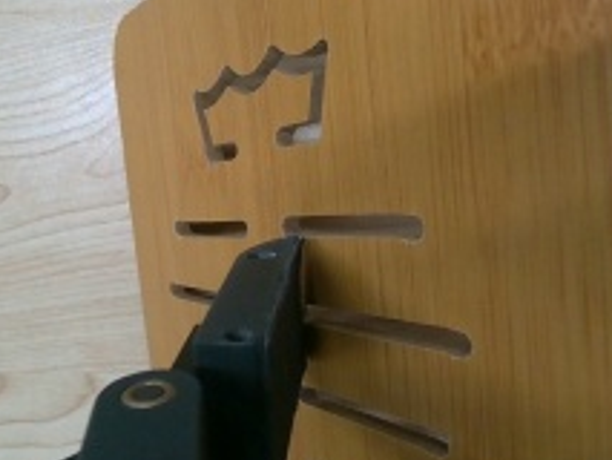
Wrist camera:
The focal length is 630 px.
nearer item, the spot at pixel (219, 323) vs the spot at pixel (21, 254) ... the spot at pixel (219, 323)
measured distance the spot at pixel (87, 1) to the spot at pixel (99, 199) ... 5 cm
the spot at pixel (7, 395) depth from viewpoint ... 20 cm
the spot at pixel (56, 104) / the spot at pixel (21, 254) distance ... 5 cm
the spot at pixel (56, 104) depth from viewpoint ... 18 cm
